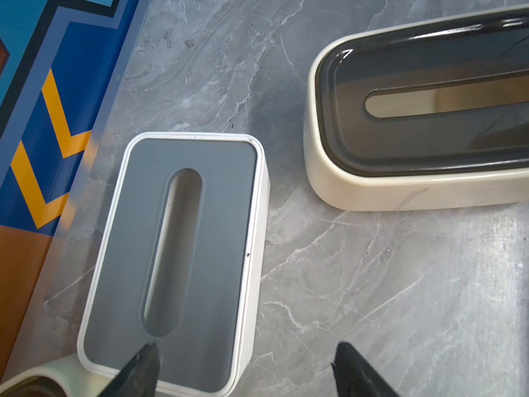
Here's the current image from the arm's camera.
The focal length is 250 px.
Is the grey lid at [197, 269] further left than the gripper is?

yes

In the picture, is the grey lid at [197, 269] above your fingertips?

Yes.

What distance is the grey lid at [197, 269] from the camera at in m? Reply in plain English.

0.186 m, roughly.

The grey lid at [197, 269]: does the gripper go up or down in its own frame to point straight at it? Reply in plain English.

The gripper should go down.

